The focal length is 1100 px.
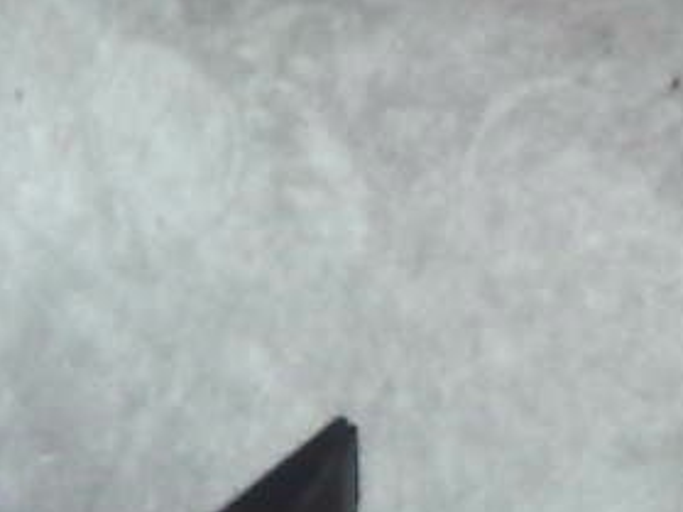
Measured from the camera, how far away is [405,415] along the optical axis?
1.085ft

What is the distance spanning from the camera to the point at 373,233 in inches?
13.64

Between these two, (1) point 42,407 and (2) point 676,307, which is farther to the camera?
(1) point 42,407

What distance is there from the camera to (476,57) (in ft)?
1.068

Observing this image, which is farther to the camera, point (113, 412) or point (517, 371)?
point (113, 412)

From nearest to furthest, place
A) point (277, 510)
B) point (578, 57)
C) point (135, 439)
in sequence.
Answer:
point (277, 510) → point (578, 57) → point (135, 439)

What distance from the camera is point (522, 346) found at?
1.000ft

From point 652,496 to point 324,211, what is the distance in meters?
0.142

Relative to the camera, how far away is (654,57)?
0.932 ft

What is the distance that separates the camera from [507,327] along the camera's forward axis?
30.9 centimetres

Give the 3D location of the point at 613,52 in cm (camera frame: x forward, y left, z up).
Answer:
(29.3, -7.4, 5.6)

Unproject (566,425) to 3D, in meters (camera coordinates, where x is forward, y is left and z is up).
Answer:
(0.293, -0.060, -0.045)

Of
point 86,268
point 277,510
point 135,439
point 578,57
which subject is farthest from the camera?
point 86,268

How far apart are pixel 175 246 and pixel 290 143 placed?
0.063m

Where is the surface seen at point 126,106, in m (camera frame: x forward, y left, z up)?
(0.438, 0.081, 0.057)

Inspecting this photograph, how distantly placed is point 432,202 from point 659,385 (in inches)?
3.63

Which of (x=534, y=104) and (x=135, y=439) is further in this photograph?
(x=135, y=439)

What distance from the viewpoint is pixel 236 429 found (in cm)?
37.8

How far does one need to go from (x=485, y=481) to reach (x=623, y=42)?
0.127 metres

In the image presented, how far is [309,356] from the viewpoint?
359 mm

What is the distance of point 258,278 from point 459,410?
0.094 meters

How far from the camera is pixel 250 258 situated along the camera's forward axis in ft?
1.256

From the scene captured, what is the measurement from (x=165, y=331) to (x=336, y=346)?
0.266 feet
